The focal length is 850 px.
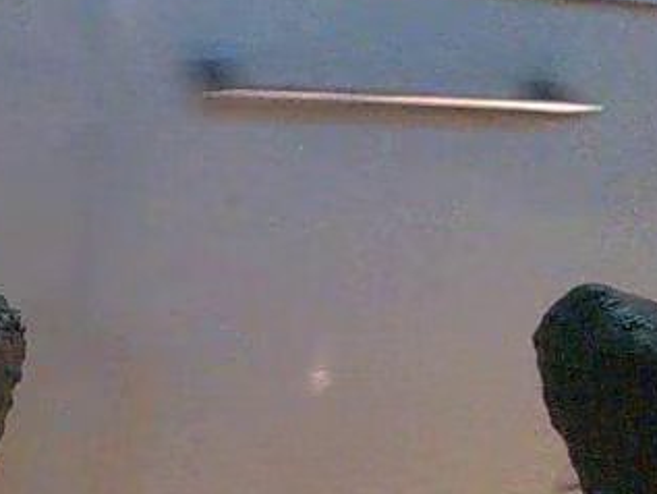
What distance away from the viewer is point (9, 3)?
11.60 inches

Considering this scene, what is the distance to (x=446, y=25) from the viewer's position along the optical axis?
14.80 inches

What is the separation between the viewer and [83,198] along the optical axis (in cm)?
35.9

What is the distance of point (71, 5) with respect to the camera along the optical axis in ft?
0.999

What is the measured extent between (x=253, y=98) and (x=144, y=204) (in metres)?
0.070

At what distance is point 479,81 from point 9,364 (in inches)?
13.37

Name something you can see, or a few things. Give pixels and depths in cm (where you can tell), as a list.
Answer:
- cabinet door (160, 393)
- slim metal handle (388, 100): 38.0 cm

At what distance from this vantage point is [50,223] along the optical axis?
36.1cm

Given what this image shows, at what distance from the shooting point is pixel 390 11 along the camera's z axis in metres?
0.360

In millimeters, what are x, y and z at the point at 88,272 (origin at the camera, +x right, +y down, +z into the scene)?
(-113, 12, 385)

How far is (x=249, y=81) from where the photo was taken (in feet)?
1.164

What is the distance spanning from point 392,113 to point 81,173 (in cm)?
14.4

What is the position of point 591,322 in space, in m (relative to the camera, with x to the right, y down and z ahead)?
(0.028, 0.008, 0.095)

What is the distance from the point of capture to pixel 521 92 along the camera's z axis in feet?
1.370
